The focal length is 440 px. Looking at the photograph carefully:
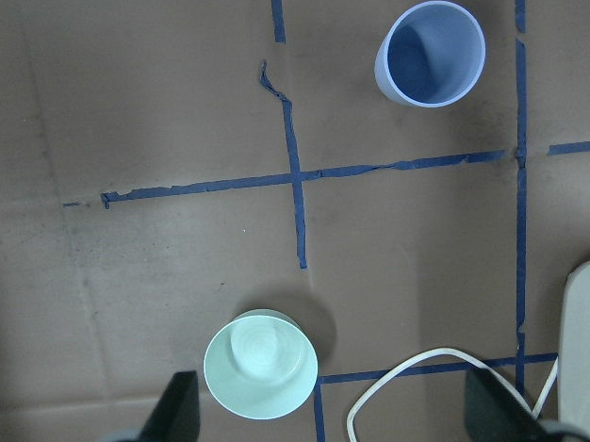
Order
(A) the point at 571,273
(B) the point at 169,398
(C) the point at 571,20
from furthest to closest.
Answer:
(A) the point at 571,273 > (C) the point at 571,20 > (B) the point at 169,398

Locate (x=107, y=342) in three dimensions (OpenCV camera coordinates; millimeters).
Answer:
(-213, 138, 498)

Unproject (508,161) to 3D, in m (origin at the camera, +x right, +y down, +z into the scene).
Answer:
(0.223, -0.062, 0.452)

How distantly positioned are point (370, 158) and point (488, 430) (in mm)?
349

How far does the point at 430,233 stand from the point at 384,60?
20.5 cm

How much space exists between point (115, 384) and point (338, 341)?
0.265 meters

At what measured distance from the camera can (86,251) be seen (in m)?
0.475

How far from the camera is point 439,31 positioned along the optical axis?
373 mm

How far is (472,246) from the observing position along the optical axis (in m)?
0.471

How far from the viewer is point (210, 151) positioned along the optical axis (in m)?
0.451

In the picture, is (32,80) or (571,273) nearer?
(32,80)

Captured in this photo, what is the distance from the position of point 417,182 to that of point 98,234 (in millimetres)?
346

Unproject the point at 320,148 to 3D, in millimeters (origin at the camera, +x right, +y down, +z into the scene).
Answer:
(27, -75, 450)

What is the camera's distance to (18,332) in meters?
0.496

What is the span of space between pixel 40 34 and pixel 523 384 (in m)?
0.644

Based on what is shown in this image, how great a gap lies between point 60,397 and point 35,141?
296 millimetres

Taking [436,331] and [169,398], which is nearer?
[169,398]

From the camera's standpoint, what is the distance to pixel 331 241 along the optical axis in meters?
0.471

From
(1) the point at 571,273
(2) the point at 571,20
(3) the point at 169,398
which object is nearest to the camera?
(3) the point at 169,398

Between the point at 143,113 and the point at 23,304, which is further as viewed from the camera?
the point at 23,304

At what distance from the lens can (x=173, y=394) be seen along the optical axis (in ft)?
0.419

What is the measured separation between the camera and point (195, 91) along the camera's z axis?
43.9 cm

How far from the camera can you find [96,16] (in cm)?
42.4
